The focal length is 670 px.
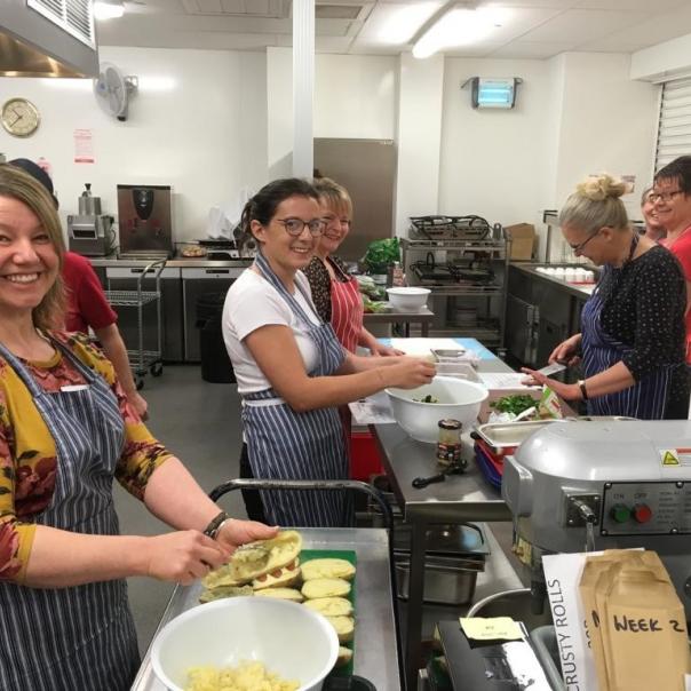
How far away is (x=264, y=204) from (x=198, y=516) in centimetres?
98

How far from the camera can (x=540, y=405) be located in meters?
1.83

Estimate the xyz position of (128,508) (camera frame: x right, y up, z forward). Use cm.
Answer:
(-109, -82, 338)

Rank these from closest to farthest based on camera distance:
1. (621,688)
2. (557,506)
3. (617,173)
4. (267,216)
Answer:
(621,688), (557,506), (267,216), (617,173)

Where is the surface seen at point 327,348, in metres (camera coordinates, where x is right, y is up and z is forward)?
(-0.05, -0.01, 1.97)

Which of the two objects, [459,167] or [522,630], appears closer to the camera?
[522,630]

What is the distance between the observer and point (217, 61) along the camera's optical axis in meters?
6.18

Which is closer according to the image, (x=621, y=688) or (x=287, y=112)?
(x=621, y=688)

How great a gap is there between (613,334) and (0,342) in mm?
1804

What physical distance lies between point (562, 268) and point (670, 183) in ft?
10.1

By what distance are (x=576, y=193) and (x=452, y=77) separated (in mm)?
4435

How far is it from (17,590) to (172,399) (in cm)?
405

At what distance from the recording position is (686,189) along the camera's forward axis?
261 centimetres

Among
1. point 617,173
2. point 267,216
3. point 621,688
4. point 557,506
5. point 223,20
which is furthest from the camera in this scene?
point 617,173

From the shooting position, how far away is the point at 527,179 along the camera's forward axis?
6402 mm

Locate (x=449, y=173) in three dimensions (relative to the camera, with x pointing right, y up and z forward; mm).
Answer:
(983, 1635, 6367)

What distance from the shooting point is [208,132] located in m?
6.32

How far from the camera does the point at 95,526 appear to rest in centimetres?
121

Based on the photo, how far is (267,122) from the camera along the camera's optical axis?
20.6 feet

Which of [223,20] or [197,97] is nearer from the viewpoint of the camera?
[223,20]

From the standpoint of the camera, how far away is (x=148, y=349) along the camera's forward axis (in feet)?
19.5

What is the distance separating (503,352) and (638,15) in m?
2.85

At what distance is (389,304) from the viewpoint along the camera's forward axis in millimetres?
4102
